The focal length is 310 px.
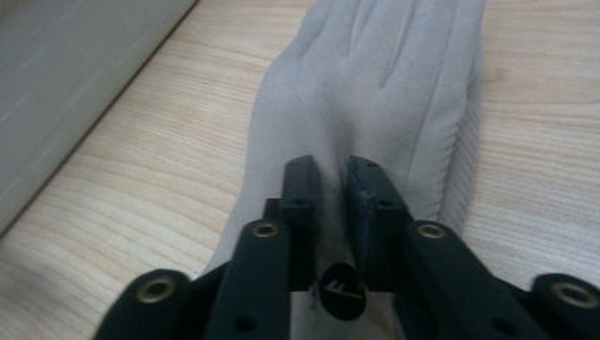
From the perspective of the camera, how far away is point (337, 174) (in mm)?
100

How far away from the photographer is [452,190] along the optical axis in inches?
3.91

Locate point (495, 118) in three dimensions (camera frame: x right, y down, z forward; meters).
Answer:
(0.086, -0.023, 0.134)

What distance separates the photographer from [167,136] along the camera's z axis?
17.5 centimetres

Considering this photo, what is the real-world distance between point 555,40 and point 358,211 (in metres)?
0.14

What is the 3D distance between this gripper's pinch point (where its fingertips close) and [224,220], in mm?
54

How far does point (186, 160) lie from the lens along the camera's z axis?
16.3 cm

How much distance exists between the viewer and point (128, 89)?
0.20 meters

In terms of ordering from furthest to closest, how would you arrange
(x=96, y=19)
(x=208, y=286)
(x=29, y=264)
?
(x=96, y=19), (x=29, y=264), (x=208, y=286)

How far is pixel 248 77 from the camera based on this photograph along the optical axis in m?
0.18

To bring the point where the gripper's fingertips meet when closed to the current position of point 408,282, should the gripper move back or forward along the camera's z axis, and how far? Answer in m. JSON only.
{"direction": "back", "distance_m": 0.047}

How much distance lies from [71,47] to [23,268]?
11.8 cm

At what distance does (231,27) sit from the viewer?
21.3 cm

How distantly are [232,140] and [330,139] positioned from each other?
75 mm

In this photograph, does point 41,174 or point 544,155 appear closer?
point 544,155

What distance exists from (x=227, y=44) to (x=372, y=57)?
120 mm

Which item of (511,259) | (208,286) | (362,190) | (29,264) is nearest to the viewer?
(208,286)

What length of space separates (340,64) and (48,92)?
15.7cm

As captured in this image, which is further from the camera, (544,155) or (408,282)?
(544,155)

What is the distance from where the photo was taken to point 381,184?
0.270ft

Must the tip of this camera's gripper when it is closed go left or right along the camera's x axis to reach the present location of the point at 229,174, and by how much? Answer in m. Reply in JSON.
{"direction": "left", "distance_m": 0.043}

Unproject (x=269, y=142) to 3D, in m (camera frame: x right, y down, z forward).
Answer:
(-0.011, -0.010, 0.115)

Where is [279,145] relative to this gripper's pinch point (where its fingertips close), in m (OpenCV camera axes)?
(-0.016, -0.015, 0.000)

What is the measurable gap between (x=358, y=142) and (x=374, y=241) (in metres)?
0.04

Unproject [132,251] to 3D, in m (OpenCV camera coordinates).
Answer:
(-0.079, 0.038, 0.144)

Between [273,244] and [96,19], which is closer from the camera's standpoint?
[273,244]

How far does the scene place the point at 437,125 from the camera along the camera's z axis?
0.10 metres
